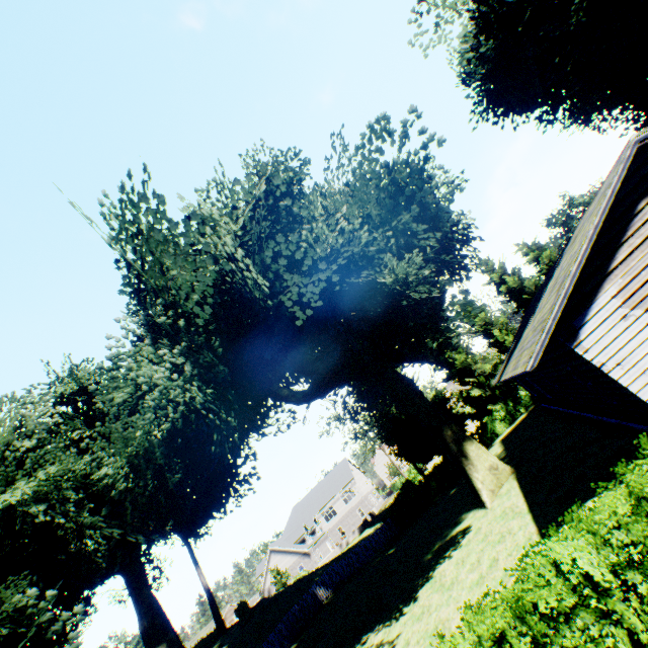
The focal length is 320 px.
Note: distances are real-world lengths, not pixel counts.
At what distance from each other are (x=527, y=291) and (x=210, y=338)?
3444 centimetres

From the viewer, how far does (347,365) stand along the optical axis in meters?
15.1

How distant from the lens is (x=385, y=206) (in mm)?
17984

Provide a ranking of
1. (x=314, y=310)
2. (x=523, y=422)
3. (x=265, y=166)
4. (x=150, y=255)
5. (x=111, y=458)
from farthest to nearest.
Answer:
(x=111, y=458) > (x=523, y=422) > (x=314, y=310) > (x=265, y=166) > (x=150, y=255)

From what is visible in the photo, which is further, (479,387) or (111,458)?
(479,387)

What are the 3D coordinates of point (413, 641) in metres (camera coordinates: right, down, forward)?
(2.90, 10.28, 10.49)

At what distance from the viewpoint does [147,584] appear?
29.3 meters

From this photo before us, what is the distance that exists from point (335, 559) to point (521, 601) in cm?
3965

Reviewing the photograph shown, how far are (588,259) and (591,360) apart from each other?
2.80 metres

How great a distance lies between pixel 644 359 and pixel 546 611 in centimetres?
707

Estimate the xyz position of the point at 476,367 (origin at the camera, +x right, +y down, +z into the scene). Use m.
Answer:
(15.78, 4.46, 33.56)

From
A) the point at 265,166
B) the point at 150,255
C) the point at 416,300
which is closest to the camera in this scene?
the point at 150,255

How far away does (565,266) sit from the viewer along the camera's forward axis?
33.6ft

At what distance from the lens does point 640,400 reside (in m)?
8.16

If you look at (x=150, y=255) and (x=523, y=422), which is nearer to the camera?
(x=150, y=255)

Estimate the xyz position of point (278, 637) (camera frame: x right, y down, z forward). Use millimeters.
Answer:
(-2610, 18150, 18766)

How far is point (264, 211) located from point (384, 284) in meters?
6.11

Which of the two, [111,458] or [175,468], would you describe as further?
[111,458]

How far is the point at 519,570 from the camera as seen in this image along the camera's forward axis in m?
5.20

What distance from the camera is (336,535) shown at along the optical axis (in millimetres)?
60219

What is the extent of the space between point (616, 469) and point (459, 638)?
139 inches

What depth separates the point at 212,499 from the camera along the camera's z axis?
32281mm

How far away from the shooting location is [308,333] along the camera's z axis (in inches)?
589
